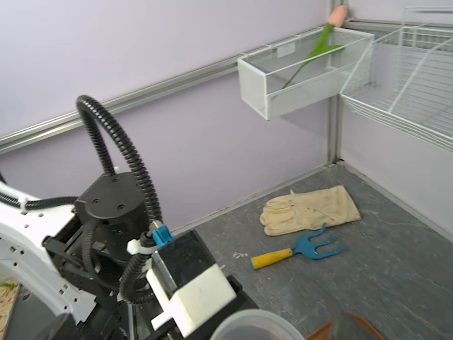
**What's the physical length of the cream fabric glove in metres? Leave out the unit.**
0.245

